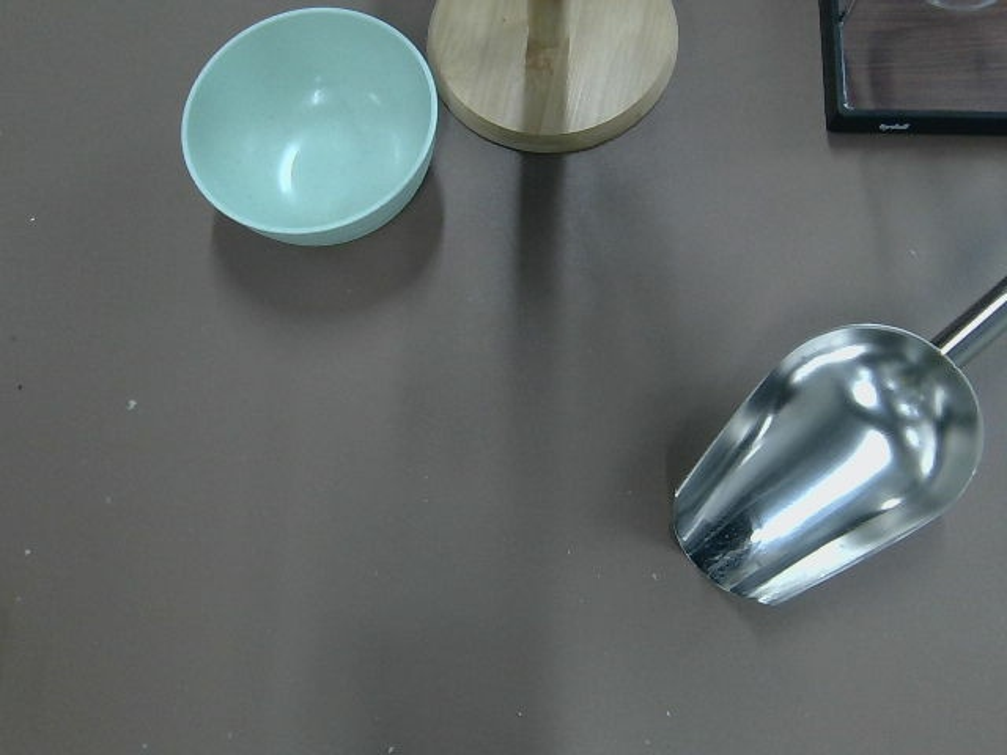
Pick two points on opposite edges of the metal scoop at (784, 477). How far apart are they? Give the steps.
Actual size ≈ 15.0 cm
Opposite edges: (677, 535), (967, 379)
Size in pixels = √((967 − 677)² + (535 − 379)²) = 329 px
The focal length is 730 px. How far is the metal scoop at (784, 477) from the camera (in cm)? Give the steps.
Depth = focal length × actual size / size in pixels = 730 × 15.0 / 329 = 33.3 cm
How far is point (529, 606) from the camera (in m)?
0.364
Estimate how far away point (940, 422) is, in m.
0.340
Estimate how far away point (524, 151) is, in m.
0.428
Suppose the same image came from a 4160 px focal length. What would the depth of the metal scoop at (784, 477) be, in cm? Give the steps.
Depth = focal length × actual size / size in pixels = 4160 × 15.0 / 329 = 189.7 cm
